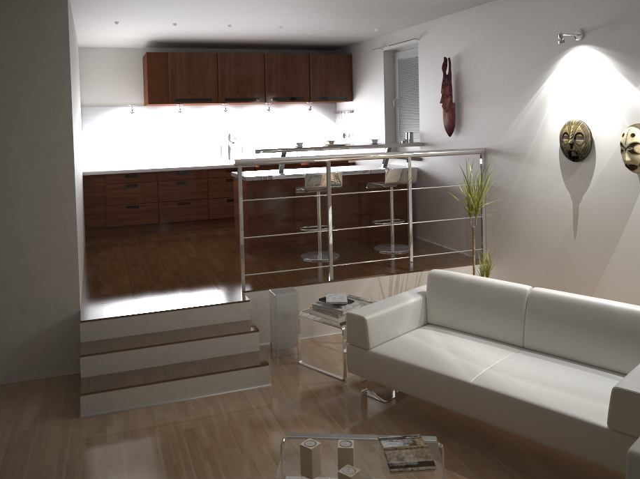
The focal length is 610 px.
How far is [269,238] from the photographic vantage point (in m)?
6.30

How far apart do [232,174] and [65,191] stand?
250 centimetres

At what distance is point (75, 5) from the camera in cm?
480

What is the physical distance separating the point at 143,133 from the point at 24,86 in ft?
12.4

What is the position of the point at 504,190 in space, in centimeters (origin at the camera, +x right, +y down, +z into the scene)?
(161, -43, 536)

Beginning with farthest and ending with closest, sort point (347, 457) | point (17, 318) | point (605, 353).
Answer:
point (17, 318)
point (605, 353)
point (347, 457)

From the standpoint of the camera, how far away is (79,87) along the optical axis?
6.98 meters

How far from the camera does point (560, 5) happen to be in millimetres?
4435

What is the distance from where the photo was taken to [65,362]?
458cm

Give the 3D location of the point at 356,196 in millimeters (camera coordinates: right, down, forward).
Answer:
(397, -459, 6570)

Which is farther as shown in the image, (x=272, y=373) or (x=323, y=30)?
(x=323, y=30)

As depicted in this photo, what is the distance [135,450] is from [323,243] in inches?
131

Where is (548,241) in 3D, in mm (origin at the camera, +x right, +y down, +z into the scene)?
(1805, 8, 4934)

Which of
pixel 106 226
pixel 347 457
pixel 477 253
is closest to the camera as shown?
pixel 347 457

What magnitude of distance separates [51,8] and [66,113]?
745mm

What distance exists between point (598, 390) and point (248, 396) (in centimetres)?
211

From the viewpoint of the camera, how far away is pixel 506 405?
10.8ft

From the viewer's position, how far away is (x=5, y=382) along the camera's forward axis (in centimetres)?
445

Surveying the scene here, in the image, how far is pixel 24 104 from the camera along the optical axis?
4.15 m

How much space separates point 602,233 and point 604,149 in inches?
23.3

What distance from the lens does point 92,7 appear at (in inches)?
193

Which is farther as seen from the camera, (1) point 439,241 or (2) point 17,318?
(1) point 439,241

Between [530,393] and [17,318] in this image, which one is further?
[17,318]
